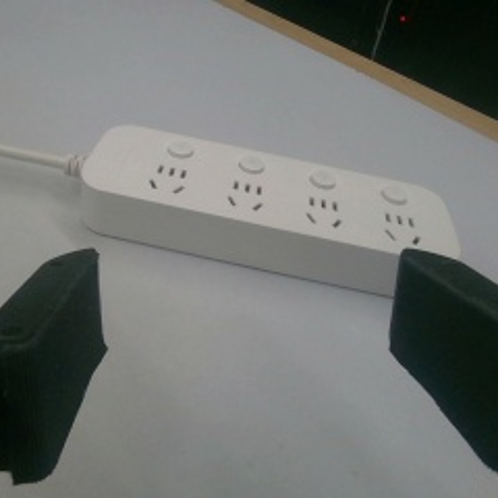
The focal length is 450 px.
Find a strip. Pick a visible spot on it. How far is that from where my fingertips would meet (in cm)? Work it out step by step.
Where the fingertips would meet: pixel (231, 283), depth ≈ 11.2 cm
Strip: pixel (266, 204), depth ≈ 23.1 cm
Forward = object depth - fingertip depth = 23.1 - 11.2 = 11.9 cm
Right of the fingertips ≈ 2.7 cm
Down from the fingertips ≈ -3.2 cm
Distance = √(forward² + right² + down²) = √(11.9² + 2.7² + (-3.2)²) = 12.6 cm
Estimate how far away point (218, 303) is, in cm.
22.2
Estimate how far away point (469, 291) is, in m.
0.08
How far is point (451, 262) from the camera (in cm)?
9.2
